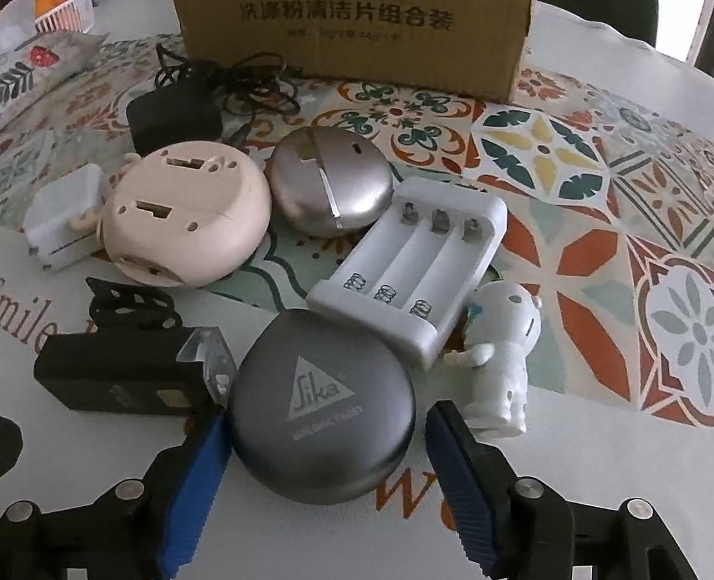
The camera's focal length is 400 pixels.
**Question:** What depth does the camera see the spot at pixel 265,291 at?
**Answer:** 15.4 cm

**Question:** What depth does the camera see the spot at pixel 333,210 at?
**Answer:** 14.7 cm

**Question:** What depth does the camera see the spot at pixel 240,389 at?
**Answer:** 10.6 cm

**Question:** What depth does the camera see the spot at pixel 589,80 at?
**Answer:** 28.3 cm

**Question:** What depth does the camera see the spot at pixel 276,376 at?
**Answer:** 10.6 cm

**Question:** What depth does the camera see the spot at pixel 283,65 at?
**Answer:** 22.4 cm

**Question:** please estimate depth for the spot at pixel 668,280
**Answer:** 15.9 cm

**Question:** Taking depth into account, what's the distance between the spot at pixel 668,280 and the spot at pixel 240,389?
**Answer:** 20.1 cm

